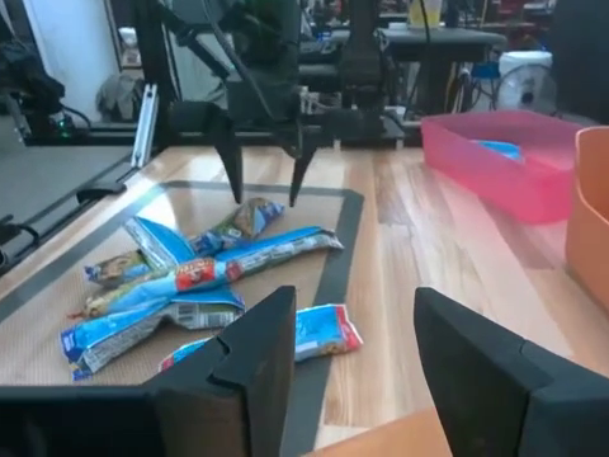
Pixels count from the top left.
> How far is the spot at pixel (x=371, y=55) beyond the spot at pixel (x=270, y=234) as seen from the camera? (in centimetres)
19.4 cm.
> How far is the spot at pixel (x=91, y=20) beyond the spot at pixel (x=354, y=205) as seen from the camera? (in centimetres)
380.0 cm.
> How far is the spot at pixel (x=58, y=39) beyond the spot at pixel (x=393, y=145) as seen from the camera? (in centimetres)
331.6 cm.
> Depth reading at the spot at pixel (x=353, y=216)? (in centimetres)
48.3 cm.
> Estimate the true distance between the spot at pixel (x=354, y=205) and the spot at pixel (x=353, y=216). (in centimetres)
2.9 cm.
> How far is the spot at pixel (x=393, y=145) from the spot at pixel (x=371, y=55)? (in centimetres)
15.1 cm.
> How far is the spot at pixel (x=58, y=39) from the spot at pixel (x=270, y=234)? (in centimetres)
464.1 cm.
